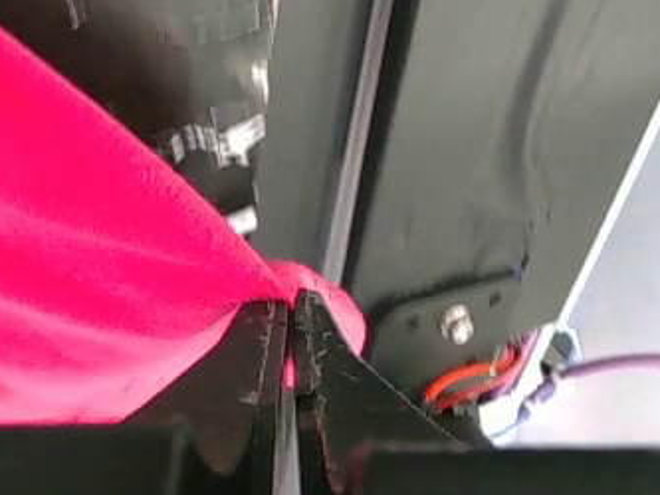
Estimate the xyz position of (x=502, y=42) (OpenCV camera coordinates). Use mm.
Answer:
(53, -64, 238)

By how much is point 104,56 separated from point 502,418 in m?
0.309

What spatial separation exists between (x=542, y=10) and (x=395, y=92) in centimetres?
5.2

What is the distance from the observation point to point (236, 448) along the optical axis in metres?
0.075

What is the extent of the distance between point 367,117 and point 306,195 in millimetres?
31

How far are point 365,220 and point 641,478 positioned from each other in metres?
0.233

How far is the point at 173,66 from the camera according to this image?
0.193 m

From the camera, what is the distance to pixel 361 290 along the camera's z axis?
0.951 ft

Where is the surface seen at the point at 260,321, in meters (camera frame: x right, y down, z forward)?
(-0.011, 0.012, 0.125)

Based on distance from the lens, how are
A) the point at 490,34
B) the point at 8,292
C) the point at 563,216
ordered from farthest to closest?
the point at 563,216
the point at 490,34
the point at 8,292

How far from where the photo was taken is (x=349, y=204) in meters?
0.262

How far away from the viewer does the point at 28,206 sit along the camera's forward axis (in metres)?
0.164

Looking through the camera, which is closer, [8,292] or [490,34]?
[8,292]

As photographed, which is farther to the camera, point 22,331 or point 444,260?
point 444,260

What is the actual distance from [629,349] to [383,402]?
0.387 m

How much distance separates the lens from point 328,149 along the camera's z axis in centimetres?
24.0

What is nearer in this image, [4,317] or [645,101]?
[4,317]

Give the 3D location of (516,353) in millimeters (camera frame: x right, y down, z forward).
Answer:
(88, 50, 372)

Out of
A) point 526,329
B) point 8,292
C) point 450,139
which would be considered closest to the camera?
point 8,292

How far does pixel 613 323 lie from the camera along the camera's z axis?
1.344 feet

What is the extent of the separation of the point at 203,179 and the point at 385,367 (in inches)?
5.47

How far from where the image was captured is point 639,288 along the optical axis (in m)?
0.396

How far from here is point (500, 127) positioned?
26.4 cm
